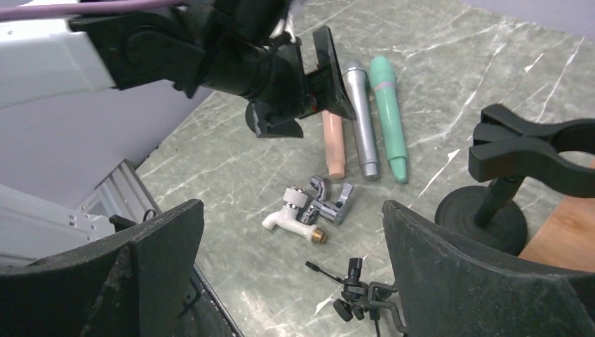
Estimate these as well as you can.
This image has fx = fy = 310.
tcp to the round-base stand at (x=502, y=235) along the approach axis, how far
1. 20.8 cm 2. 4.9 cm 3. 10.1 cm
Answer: 3.
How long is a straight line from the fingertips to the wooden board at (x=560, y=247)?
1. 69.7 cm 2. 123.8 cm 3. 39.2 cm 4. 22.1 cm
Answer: 3.
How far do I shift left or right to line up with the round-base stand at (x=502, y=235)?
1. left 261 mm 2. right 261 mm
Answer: 2.
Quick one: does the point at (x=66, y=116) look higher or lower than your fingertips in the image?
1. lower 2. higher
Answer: 2.
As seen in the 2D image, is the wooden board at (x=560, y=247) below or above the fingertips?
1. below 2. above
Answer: 1.
